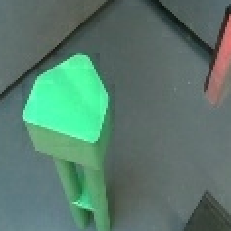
What is the Euclidean distance between the spot at (52, 165) and the spot at (175, 110), in millimeters? Leave out the unit. 133
Estimate the camera's range to the spot at (200, 65). I need it in millimeters. Leave out the unit. 348
Determine whether the spot at (135, 181) is located at a distance greater than 400 mm from the camera. No
Range to the spot at (52, 165), in millimeters? Leave out the unit. 307
Checking: how far is the spot at (135, 55) from the spot at (135, 181), in millimeters? Leave out the unit. 115
Is the spot at (165, 30) out past 800 mm from the camera? No
Estimate the distance that separates the spot at (165, 30) and the spot at (200, 65). I need it in millimeters. Leave out the unit. 55
